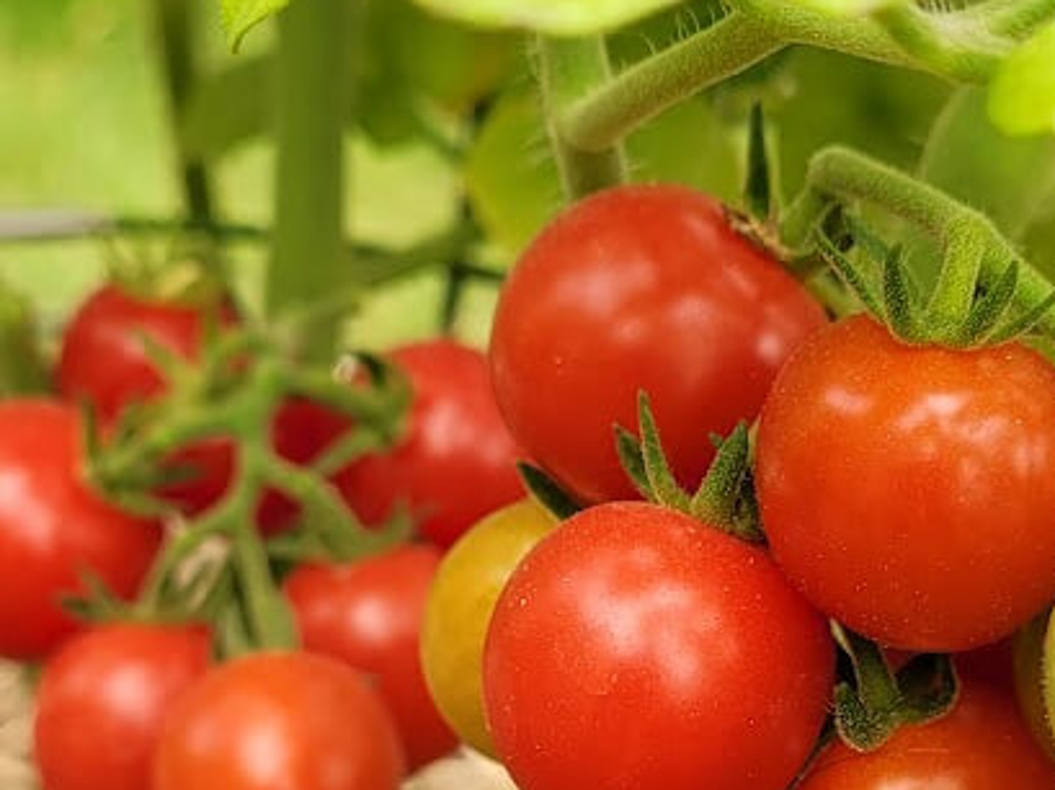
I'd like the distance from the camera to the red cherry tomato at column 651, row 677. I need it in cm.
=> around 28.6 cm
